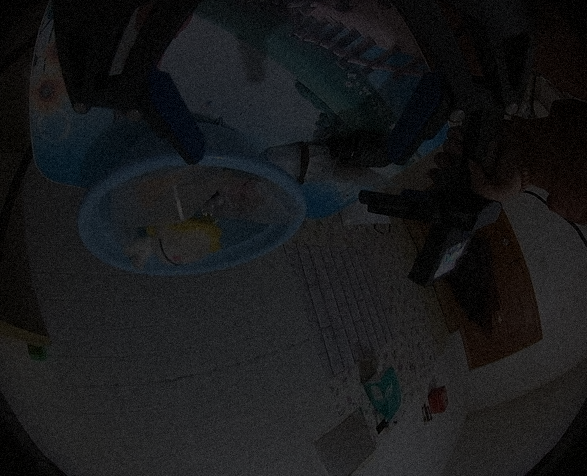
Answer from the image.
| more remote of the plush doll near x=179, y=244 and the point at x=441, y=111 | The plush doll near x=179, y=244. |
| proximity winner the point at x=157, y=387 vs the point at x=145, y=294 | The point at x=157, y=387. |
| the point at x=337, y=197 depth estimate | 17.8 in. |
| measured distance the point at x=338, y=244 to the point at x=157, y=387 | 41.3 in. |
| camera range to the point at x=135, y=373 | 14.8 in. |
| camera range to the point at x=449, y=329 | 66.3 in. |
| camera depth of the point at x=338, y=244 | 47.0 in. |
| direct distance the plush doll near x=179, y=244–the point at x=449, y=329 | 95.1 in. |
